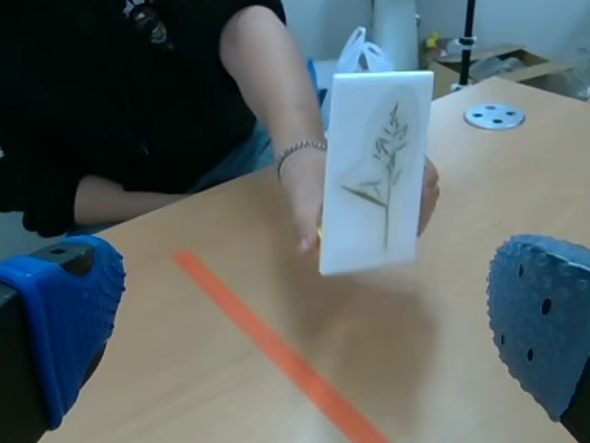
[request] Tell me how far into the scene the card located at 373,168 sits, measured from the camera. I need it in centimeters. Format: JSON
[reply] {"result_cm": 41.4}
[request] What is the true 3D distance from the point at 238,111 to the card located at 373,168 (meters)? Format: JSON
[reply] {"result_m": 0.538}
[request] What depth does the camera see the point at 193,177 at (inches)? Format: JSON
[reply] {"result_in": 38.3}
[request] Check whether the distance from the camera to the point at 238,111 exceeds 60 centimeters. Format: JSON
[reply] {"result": true}
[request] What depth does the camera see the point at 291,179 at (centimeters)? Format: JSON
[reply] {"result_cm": 52.8}
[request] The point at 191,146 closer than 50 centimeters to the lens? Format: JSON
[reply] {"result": false}
